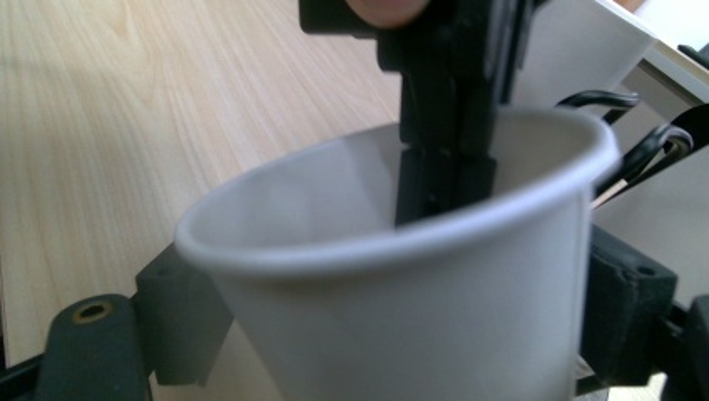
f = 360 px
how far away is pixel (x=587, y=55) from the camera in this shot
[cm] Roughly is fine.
17

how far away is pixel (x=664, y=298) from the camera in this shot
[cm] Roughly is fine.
6

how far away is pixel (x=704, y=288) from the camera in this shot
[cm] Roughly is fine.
14

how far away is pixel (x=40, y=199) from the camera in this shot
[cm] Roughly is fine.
16

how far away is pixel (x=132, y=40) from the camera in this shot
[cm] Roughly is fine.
25

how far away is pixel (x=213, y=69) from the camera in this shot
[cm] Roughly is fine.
27

